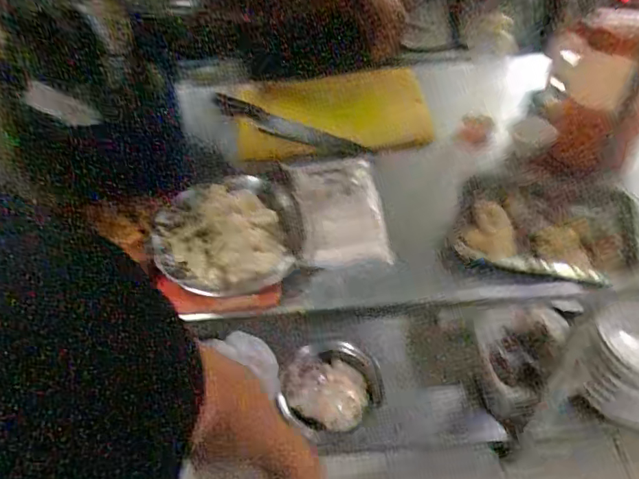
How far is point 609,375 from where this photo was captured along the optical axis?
1168mm

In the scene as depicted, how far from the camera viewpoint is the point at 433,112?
4.957 ft

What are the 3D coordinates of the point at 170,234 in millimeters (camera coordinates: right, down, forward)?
(-218, -8, 761)

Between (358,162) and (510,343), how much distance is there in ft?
2.059

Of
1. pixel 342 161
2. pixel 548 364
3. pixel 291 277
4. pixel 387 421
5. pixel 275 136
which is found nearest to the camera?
pixel 291 277

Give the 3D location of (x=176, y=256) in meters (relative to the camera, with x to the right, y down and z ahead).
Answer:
(-0.204, 0.024, 0.741)

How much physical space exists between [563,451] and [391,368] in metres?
0.435

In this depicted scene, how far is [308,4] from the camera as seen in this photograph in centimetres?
55.6

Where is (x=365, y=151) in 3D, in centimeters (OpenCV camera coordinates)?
(8.3, -15.8, 93.3)

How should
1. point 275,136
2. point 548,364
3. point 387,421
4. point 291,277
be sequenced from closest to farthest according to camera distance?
1. point 291,277
2. point 275,136
3. point 548,364
4. point 387,421

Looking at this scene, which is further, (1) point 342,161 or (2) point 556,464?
(2) point 556,464

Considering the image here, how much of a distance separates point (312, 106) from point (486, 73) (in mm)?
559

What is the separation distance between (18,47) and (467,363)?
110.5 cm

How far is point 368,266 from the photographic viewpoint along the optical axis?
2.478 ft

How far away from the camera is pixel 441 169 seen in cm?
99.4

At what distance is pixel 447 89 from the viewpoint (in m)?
1.427

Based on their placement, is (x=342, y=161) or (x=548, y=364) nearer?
(x=342, y=161)

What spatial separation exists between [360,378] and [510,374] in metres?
0.362

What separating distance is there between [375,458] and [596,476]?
20.23 inches

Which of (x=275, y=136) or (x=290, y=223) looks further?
(x=275, y=136)

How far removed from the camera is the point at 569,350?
1185mm

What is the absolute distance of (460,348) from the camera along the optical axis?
1262 millimetres

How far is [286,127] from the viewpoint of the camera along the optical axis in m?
0.972
